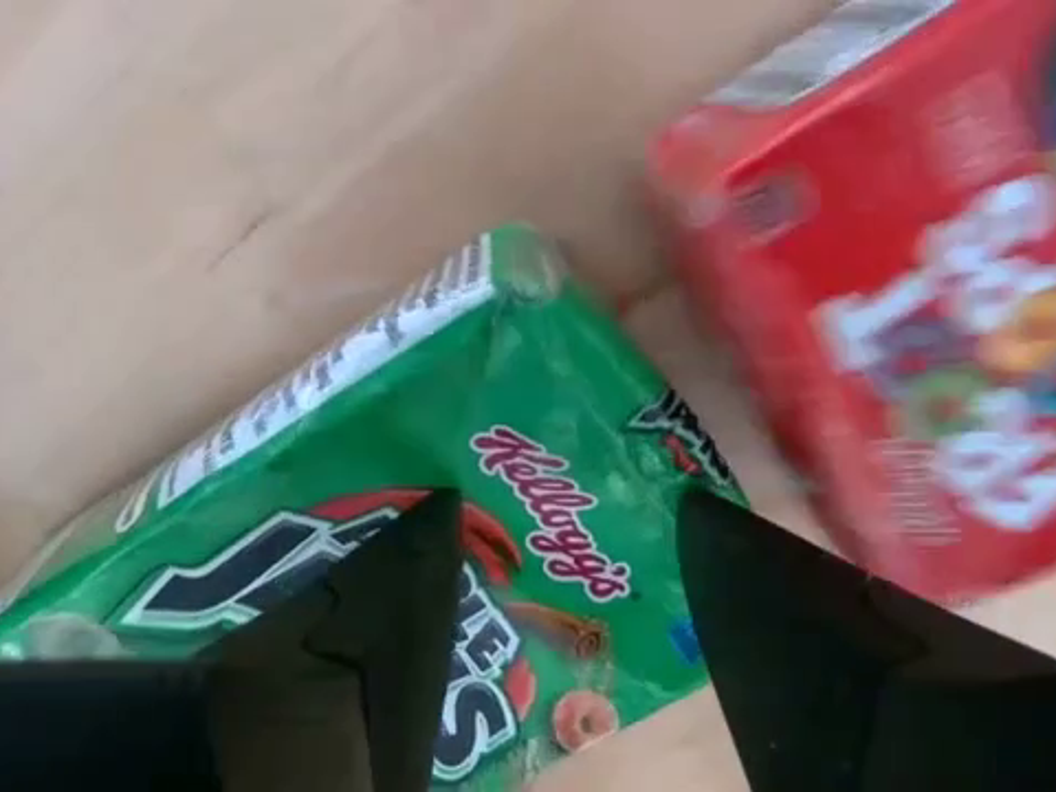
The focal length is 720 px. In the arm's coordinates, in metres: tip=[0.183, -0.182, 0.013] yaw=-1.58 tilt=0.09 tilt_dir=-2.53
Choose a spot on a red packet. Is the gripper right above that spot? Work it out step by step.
Red packet: pixel (931, 185)
Spot straight below the gripper: (575, 526)
Gap right in the image: about 0.031 m
Gap up in the image: about 0.053 m
Image right, in the arm's axes = (cos(yaw), sin(yaw)) = (cos(-1.58), sin(-1.58)) = (-0.009, -1.000)
Image up, in the arm's axes = (-sin(yaw), cos(yaw)) = (1.000, -0.009)
Move = gap right * image right + gap up * image up = 0.031 * (-0.009, -1.000) + 0.053 * (1.000, -0.009) = (0.053, -0.031) m
New position = tip + move = (0.183, -0.182) + (0.053, -0.031) = (0.236, -0.213) m
Length of the move = sqrt(0.053^2 + (-0.031)^2) = 0.061 m
Lined up (within 0.02 m)? 0.061 >= 0.02, so no
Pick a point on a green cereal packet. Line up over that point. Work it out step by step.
Green cereal packet: pixel (487, 394)
Spot straight below the gripper: (575, 526)
Gap right in the image: about -0.013 m
Gap up in the image: about 0.026 m
Image right, in the arm's axes = (cos(yaw), sin(yaw)) = (cos(-1.58), sin(-1.58)) = (-0.009, -1.000)
Image up, in the arm's axes = (-sin(yaw), cos(yaw)) = (1.000, -0.009)
Move = gap right * image right + gap up * image up = -0.013 * (-0.009, -1.000) + 0.026 * (1.000, -0.009) = (0.026, 0.013) m
New position = tip + move = (0.183, -0.182) + (0.026, 0.013) = (0.209, -0.169) m
Length of the move = sqrt(0.026^2 + 0.013^2) = 0.029 m
Lined up before the move (within 0.02 m)? 0.029 >= 0.02, so no
